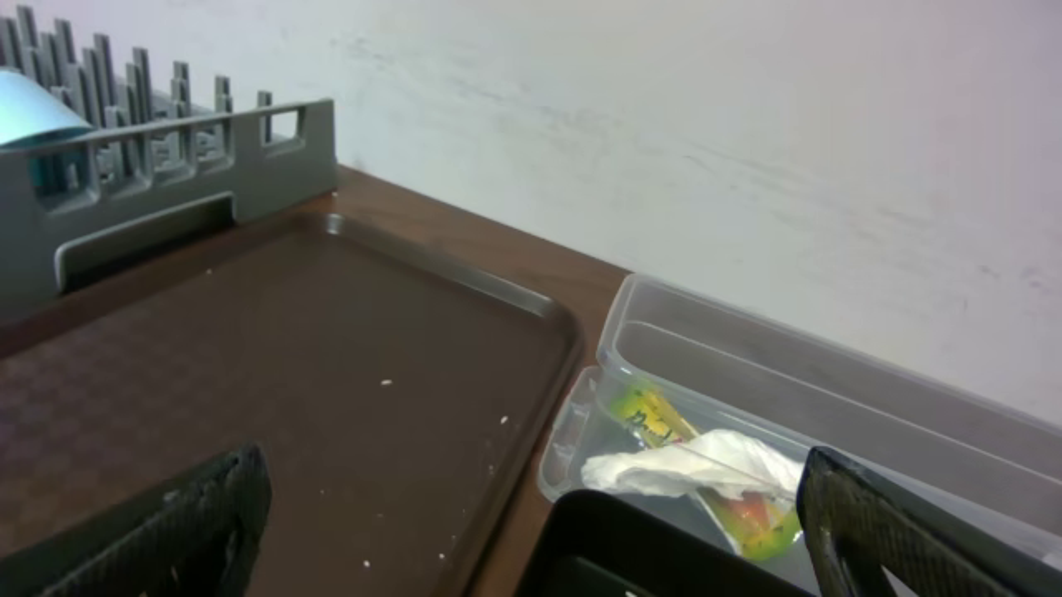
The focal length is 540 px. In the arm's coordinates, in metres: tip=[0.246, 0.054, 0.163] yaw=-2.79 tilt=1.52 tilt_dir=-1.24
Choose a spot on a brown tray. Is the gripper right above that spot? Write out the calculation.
Brown tray: pixel (238, 345)
Spot straight below the gripper: below the picture
Error right in the picture ≈ -0.161 m
Error up in the picture ≈ 0.227 m
Picture right, in the arm's axes = (cos(yaw), sin(yaw)) = (cos(-2.79), sin(-2.79)) = (-0.939, -0.344)
Picture up, in the arm's axes = (-sin(yaw), cos(yaw)) = (0.344, -0.939)
Move = error right · picture right + error up · picture up = -0.161 · (-0.939, -0.344) + 0.227 · (0.344, -0.939) = (0.229, -0.158) m
Goal = tip + move = (0.246, 0.054) + (0.229, -0.158) = (0.475, -0.104) m
Length of the move = √(0.229² + (-0.158)²) = 0.278 m
Lined up (within 0.02 m)? 0.278 ≥ 0.02, so no
